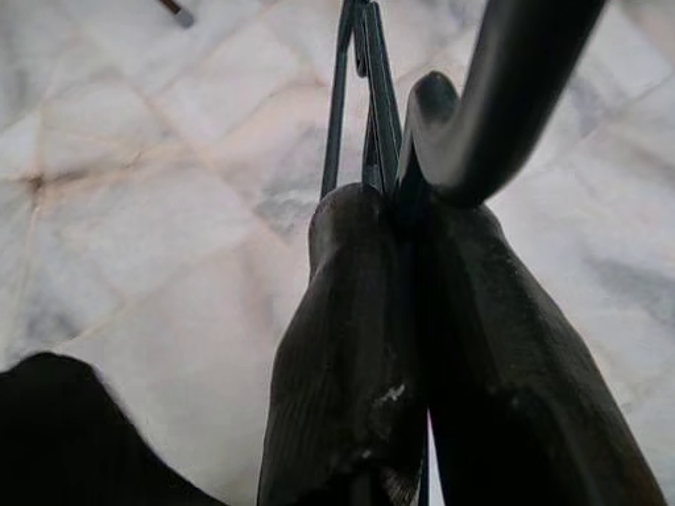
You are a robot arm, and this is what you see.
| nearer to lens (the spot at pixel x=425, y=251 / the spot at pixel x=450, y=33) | spot at pixel x=425, y=251 |
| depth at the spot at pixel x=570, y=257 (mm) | 793 |
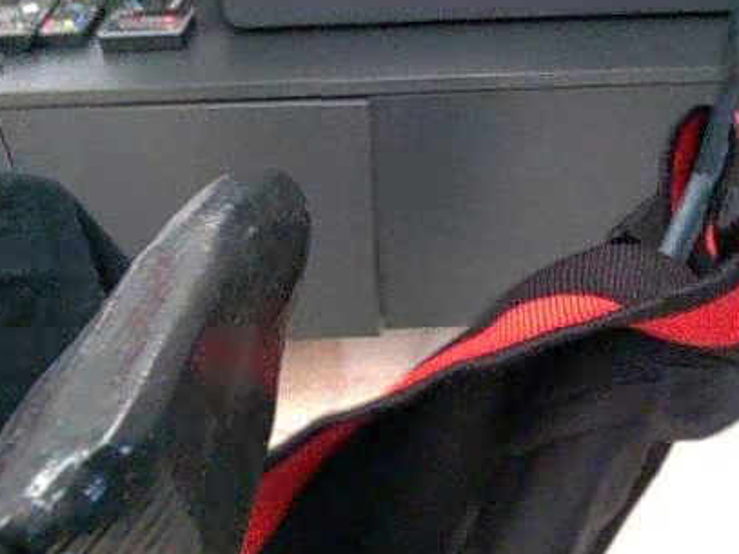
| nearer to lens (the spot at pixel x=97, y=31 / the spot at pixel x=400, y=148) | spot at pixel x=400, y=148 |
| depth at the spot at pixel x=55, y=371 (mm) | 65 |
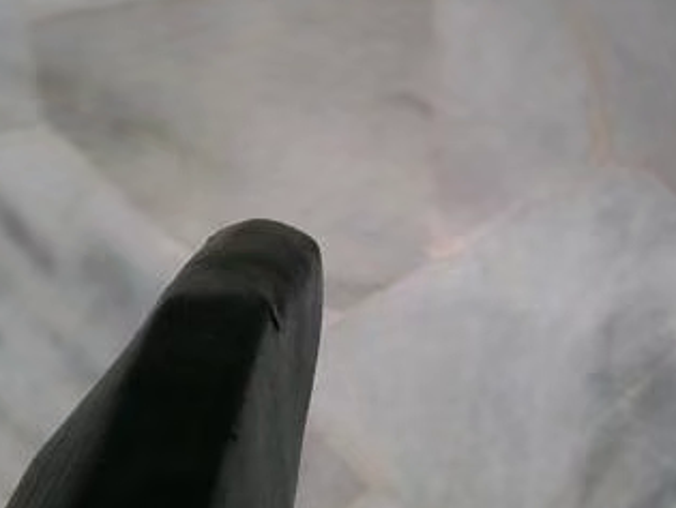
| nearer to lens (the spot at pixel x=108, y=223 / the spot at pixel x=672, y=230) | spot at pixel x=672, y=230 |
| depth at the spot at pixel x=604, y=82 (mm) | 575 |
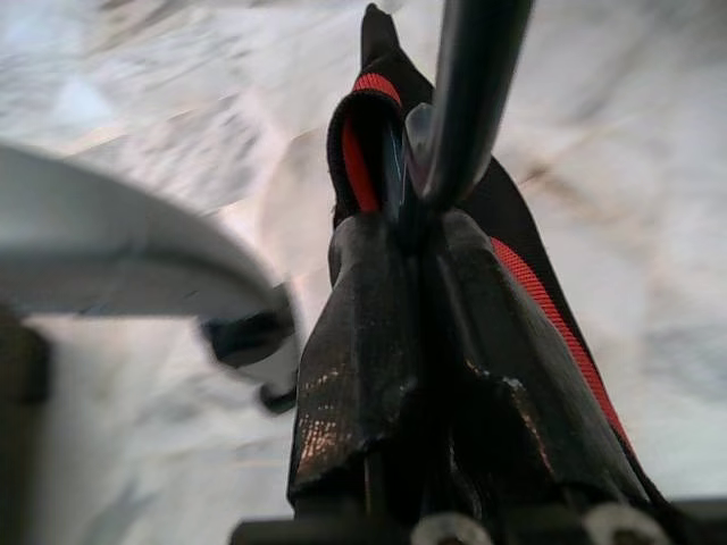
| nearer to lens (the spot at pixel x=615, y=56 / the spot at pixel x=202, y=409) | spot at pixel x=202, y=409 |
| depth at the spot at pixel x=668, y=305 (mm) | 763 |
